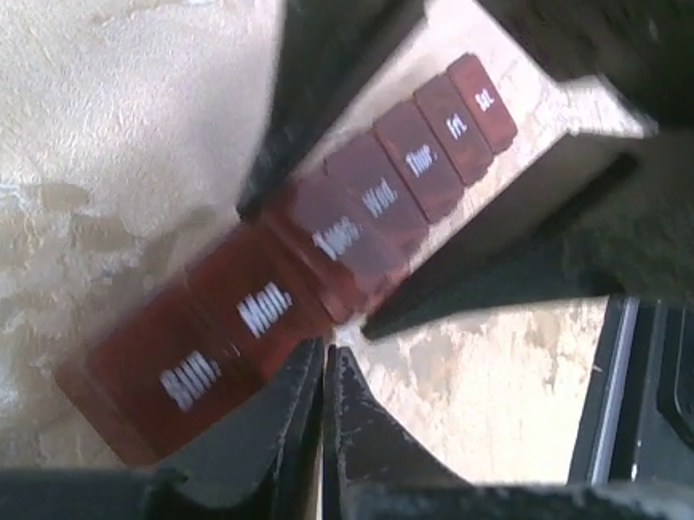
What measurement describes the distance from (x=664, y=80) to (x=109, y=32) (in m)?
0.141

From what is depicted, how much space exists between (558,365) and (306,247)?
0.160m

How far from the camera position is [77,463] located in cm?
13.4

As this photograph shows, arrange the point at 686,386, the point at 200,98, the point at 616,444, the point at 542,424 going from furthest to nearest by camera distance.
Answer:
1. the point at 686,386
2. the point at 616,444
3. the point at 542,424
4. the point at 200,98

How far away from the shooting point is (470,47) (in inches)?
11.67

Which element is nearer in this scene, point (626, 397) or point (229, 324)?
point (229, 324)

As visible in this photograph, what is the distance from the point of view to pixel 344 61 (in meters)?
0.115

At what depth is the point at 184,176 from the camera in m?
0.172

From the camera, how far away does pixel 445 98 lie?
22.4cm

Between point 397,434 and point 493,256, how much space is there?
0.144ft

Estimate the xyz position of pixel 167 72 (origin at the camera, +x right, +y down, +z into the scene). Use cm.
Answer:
(-5.1, -5.3, 17.7)

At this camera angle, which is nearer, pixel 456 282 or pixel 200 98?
pixel 456 282

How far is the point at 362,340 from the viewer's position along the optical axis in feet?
0.653

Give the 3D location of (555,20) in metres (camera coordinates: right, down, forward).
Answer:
(0.036, -0.042, 0.108)

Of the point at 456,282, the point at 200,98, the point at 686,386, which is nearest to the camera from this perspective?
the point at 456,282

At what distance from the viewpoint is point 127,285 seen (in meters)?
0.153

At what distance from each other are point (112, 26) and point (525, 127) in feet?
0.685

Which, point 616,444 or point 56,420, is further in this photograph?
point 616,444

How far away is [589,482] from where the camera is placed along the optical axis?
0.268 metres

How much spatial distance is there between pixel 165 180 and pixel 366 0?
0.089 meters

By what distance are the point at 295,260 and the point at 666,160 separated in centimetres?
9.2

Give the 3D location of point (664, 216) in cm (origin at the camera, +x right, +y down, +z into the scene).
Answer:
(4.1, -0.6, 7.8)

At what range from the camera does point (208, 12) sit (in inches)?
7.61
